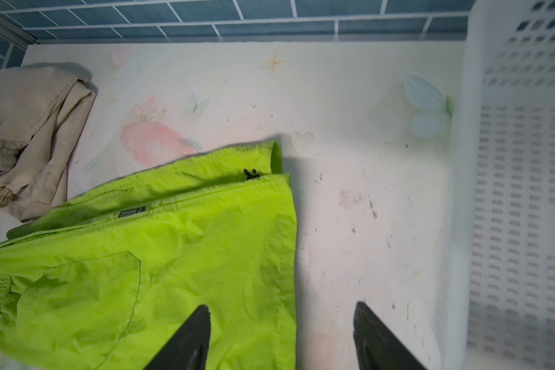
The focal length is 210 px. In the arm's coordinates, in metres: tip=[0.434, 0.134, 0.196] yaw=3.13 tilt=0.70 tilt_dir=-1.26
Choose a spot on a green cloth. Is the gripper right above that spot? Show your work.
Green cloth: pixel (102, 281)
Where the gripper would land: (312, 262)
Offset right in the image ~ -0.319 m
Offset up in the image ~ -0.031 m
Image right, in the arm's axes = (cos(yaw), sin(yaw)) = (cos(3.13), sin(3.13)) = (-1.000, 0.012)
Image up, in the arm's axes = (-sin(yaw), cos(yaw)) = (-0.012, -1.000)
Move = offset right * image right + offset up * image up = -0.319 * (-1.000, 0.012) + (-0.031) * (-0.012, -1.000) = (0.319, 0.027) m
New position = tip + move = (0.434, 0.134) + (0.319, 0.027) = (0.753, 0.161) m
Distance to move = sqrt(0.319**2 + 0.027**2) = 0.320 m
Lined up (within 0.02 m)? 0.320 >= 0.02, so no
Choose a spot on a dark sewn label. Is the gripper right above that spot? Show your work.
Dark sewn label: pixel (125, 213)
Where the gripper would land: (312, 262)
Offset right in the image ~ -0.276 m
Offset up in the image ~ 0.064 m
Image right, in the arm's axes = (cos(yaw), sin(yaw)) = (cos(3.13), sin(3.13)) = (-1.000, 0.012)
Image up, in the arm's axes = (-sin(yaw), cos(yaw)) = (-0.012, -1.000)
Move = offset right * image right + offset up * image up = -0.276 * (-1.000, 0.012) + 0.064 * (-0.012, -1.000) = (0.275, -0.067) m
New position = tip + move = (0.434, 0.134) + (0.275, -0.067) = (0.709, 0.067) m
Distance to move = sqrt(0.275**2 + (-0.067)**2) = 0.283 m
Lined up (within 0.02 m)? 0.283 >= 0.02, so no
